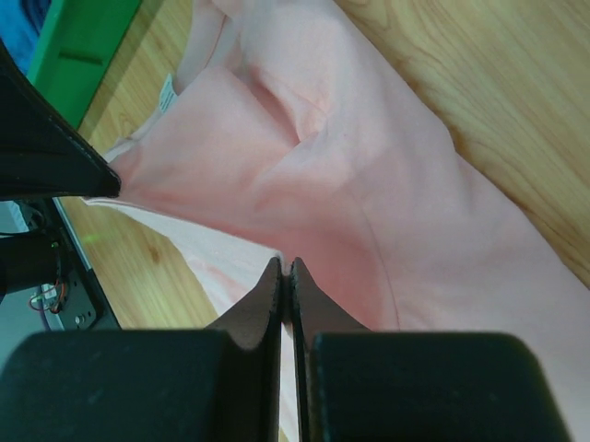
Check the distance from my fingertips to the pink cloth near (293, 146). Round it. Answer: 0.08m
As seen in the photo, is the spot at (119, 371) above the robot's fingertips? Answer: no
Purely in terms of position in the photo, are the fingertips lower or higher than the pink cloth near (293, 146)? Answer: lower
